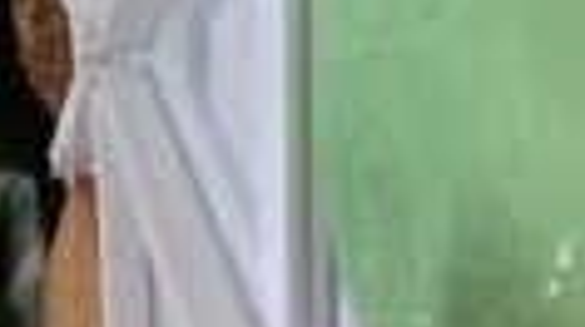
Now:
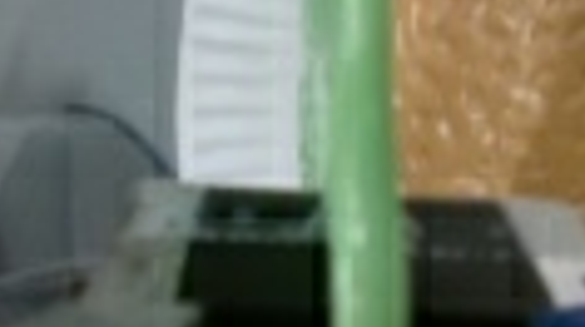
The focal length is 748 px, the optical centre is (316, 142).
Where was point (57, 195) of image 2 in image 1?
out of view
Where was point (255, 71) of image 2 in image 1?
out of view
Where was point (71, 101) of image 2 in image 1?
out of view
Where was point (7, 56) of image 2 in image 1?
out of view
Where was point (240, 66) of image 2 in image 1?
out of view
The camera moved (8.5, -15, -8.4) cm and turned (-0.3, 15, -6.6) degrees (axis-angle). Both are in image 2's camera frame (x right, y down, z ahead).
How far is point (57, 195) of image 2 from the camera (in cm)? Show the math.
Same point in image 1: out of view, so can't triangulate
Depth ≈ 26.8 cm
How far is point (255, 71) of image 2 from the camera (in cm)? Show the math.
Same point in image 1: out of view, so can't triangulate
Depth ≈ 19.5 cm
